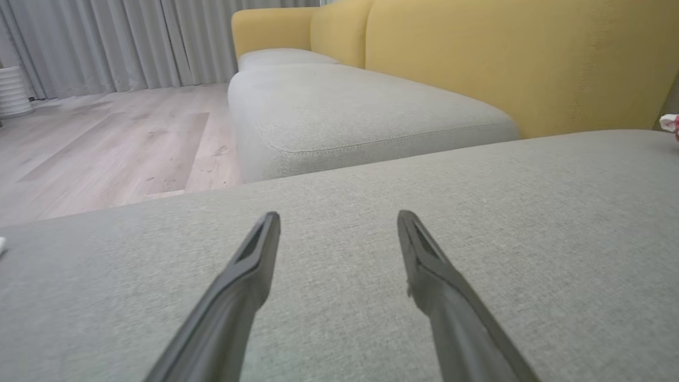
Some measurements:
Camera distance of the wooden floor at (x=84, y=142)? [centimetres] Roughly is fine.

159 centimetres

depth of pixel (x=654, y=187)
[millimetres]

244 millimetres

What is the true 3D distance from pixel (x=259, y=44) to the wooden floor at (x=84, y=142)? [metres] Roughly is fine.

1.51 metres

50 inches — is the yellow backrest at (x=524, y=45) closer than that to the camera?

Yes

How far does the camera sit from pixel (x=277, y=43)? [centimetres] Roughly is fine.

249 centimetres

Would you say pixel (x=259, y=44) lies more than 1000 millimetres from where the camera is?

Yes

